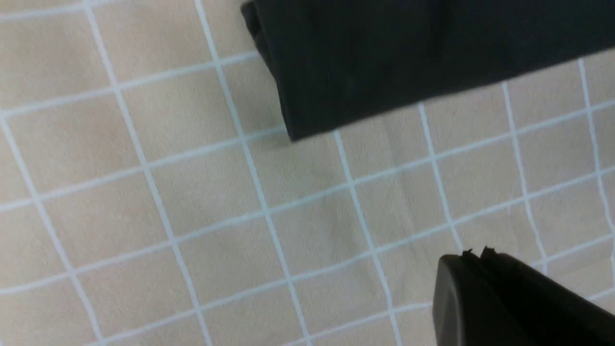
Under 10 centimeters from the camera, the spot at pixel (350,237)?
No
